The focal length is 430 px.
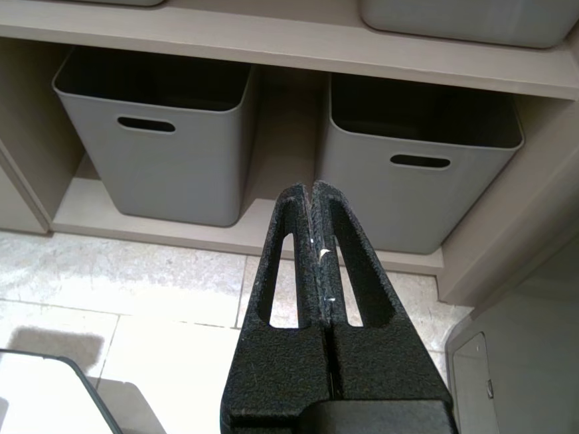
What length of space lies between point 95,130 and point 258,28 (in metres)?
0.28

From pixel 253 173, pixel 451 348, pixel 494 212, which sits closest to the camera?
pixel 494 212

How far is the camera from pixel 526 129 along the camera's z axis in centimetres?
57.9

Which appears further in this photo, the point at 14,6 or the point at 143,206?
the point at 143,206

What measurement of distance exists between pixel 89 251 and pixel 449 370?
0.68m

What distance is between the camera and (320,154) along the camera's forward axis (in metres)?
0.65

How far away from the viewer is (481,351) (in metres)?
0.64

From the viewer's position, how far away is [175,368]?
0.70 metres

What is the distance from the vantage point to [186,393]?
2.241 feet

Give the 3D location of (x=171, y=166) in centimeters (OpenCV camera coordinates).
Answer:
(-18.2, -7.8, 66.1)

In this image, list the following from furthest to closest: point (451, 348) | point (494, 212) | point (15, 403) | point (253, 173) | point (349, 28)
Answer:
1. point (253, 173)
2. point (451, 348)
3. point (494, 212)
4. point (349, 28)
5. point (15, 403)

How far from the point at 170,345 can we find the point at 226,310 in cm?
10.8

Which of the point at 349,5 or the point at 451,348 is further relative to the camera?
the point at 451,348

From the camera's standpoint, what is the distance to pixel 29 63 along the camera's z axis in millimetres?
635

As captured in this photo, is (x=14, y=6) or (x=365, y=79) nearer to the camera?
(x=14, y=6)

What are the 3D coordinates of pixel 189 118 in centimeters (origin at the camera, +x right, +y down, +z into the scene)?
(-13.3, -13.1, 56.9)

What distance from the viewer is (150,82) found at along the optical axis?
0.82 m

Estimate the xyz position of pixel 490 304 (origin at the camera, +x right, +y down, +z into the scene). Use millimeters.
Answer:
(300, 131, 661)

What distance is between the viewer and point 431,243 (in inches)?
30.63

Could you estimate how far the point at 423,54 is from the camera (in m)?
0.48

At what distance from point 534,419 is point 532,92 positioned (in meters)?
0.36

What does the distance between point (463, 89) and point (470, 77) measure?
1.004ft
